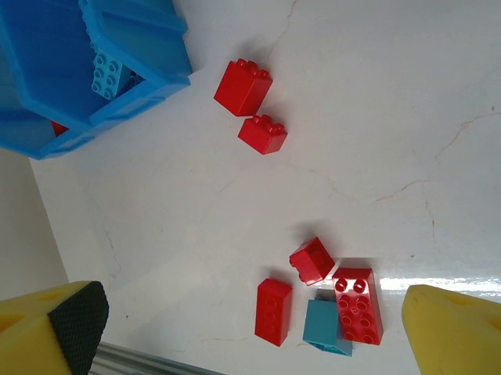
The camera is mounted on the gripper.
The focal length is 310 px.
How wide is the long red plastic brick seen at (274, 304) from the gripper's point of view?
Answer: 3.7 cm
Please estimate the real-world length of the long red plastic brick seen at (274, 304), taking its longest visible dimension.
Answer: 6.9 cm
